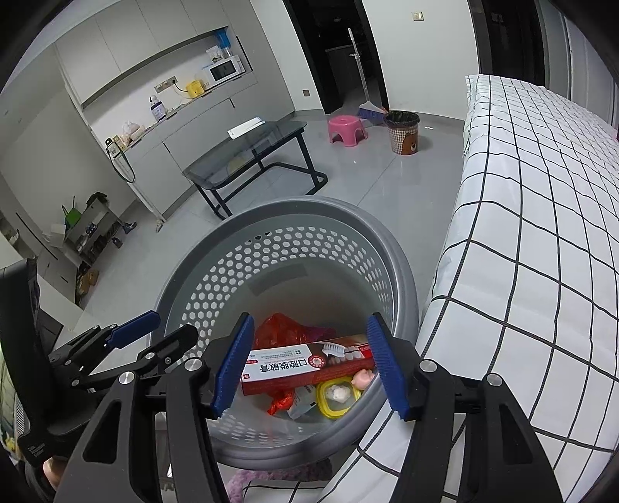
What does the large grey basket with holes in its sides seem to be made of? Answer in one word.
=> Plastic
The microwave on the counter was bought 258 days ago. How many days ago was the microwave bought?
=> The microwave was bought 258 days ago.
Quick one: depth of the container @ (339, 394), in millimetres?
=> 333 millimetres.
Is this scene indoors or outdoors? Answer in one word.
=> Indoors
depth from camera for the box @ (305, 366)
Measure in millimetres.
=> 293 millimetres.
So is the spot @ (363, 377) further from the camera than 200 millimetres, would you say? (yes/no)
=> Yes.
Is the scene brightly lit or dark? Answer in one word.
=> Bright
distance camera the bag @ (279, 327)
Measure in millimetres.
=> 345 millimetres.
